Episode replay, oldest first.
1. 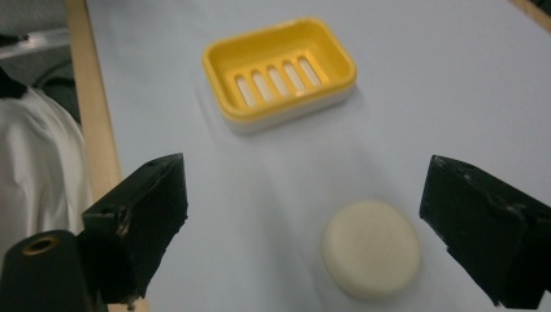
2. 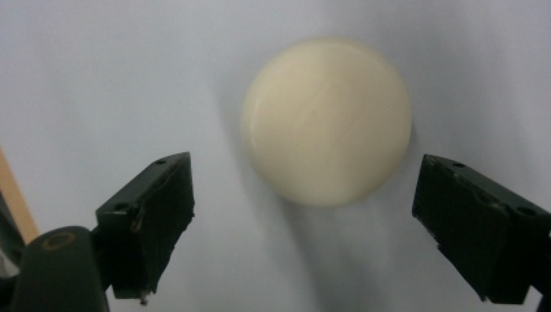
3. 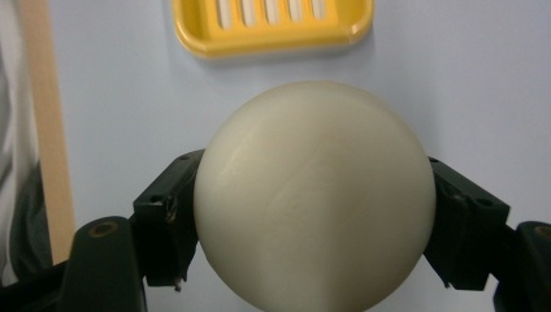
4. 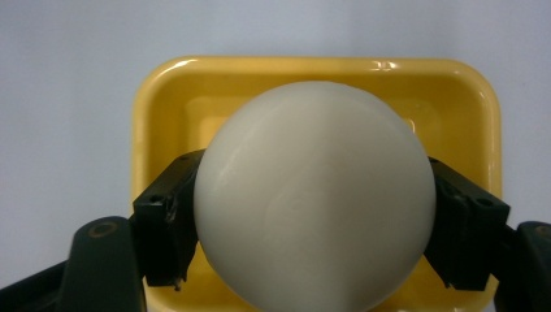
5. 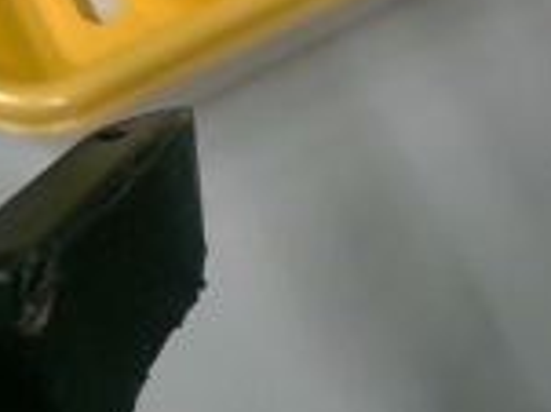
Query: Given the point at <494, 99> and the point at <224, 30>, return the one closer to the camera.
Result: the point at <224, 30>
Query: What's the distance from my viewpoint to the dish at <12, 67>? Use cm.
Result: 17.4 centimetres
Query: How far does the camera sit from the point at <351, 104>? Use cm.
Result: 19.0 centimetres
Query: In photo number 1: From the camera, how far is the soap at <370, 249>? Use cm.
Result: 18.6 centimetres
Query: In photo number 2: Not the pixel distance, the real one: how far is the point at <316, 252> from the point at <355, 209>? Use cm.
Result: 3.1 centimetres
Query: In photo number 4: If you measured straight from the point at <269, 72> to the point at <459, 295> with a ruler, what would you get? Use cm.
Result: 10.1 centimetres
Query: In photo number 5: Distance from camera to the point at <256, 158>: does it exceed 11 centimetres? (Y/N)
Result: Y
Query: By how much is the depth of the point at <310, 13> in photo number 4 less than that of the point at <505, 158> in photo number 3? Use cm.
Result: 9.2 centimetres
